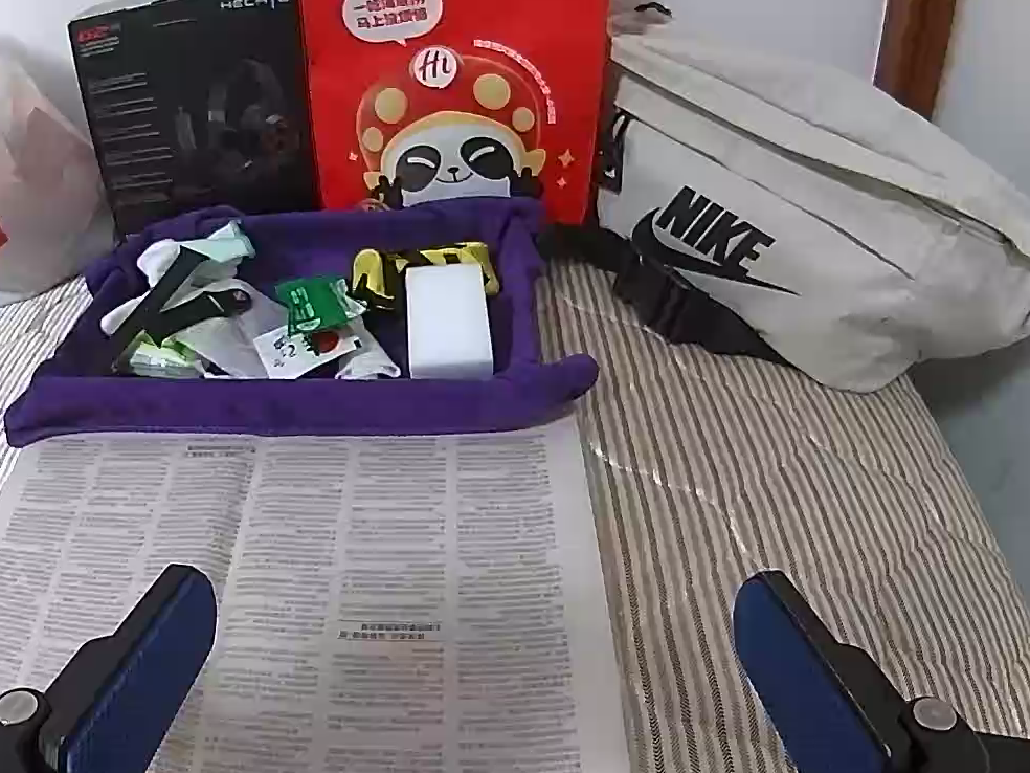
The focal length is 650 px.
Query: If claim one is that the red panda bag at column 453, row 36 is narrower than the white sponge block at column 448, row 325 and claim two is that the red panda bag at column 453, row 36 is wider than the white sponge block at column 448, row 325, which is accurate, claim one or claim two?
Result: claim two
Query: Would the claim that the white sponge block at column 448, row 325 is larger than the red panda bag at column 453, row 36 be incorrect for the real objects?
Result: yes
